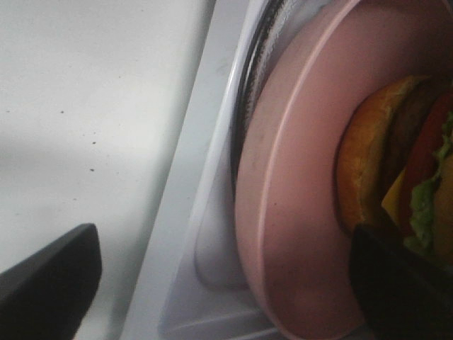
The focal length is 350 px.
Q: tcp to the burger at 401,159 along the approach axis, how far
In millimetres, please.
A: I'd say 76 millimetres.
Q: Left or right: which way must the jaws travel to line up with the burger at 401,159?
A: Easy: right.
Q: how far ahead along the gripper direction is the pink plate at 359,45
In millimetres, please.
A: About 100 millimetres.
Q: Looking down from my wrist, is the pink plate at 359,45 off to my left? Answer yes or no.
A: no
